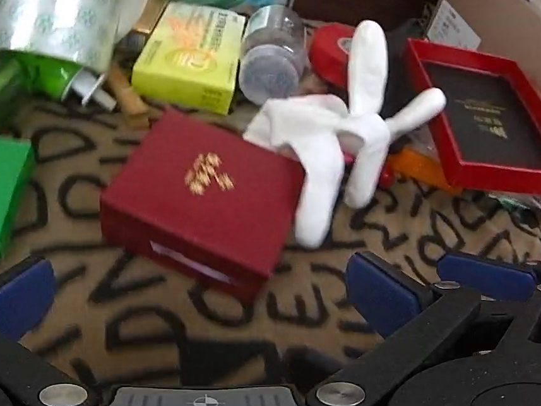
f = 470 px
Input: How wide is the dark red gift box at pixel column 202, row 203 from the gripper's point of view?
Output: roughly 8.0 centimeters
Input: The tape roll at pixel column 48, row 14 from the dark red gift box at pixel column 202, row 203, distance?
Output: roughly 13.3 centimeters
